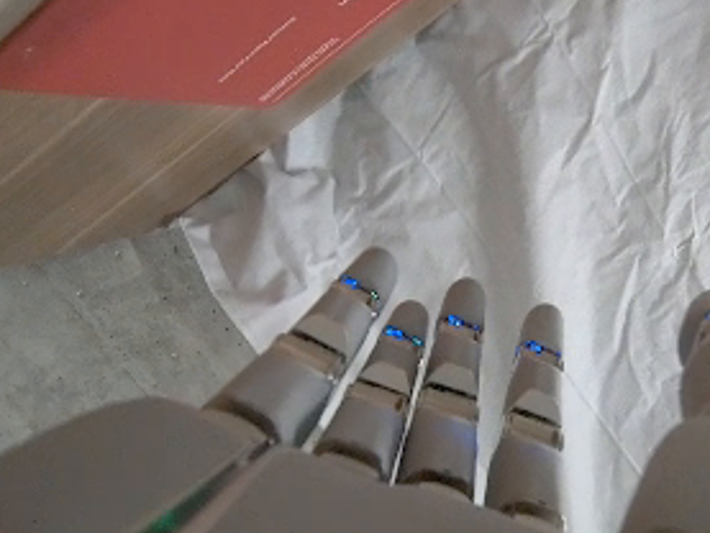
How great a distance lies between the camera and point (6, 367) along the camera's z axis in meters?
0.523

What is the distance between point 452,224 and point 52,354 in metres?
0.415

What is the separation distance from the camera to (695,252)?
0.633 m

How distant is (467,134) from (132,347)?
0.413 metres

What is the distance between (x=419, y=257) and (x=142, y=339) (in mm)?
309

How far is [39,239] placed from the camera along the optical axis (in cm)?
56.8

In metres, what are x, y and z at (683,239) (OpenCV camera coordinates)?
(0.401, -0.038, 0.635)

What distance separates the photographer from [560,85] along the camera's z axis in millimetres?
638

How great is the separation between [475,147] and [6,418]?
49.4 centimetres

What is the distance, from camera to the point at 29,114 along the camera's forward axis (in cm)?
37.1

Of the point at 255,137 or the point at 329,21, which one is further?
the point at 255,137

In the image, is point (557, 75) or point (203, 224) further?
point (203, 224)

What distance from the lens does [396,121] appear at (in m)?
0.722

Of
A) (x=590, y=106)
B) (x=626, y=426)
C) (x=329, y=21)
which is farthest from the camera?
(x=626, y=426)

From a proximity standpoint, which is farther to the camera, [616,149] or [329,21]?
[616,149]

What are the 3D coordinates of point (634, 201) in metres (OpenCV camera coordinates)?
(0.336, -0.079, 0.645)

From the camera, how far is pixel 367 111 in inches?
28.78

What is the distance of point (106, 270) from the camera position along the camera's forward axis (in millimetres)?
689

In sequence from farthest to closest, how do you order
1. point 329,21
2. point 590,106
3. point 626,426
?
point 626,426 > point 590,106 > point 329,21

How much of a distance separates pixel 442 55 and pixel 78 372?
18.48 inches

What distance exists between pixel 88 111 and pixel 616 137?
509 mm

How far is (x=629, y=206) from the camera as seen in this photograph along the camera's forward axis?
25.48 inches

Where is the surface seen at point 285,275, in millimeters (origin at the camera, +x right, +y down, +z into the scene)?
(-70, 12, 704)
